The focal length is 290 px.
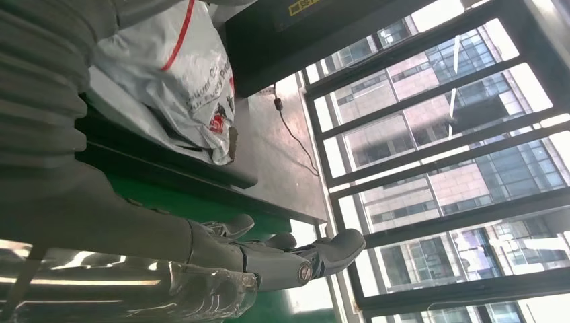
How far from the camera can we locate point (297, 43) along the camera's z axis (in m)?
0.413

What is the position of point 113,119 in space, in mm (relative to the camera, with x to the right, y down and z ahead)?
(-140, -38, 237)

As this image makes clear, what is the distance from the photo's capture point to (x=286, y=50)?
0.418 m

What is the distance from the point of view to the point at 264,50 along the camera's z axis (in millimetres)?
434

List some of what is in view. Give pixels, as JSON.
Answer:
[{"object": "package", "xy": [181, 74]}]

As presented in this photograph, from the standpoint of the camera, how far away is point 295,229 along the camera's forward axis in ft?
2.148

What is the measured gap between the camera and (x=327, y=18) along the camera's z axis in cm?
39.5

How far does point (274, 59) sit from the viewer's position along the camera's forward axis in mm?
422

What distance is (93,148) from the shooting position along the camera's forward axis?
25.9cm

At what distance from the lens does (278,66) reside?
42.3 cm
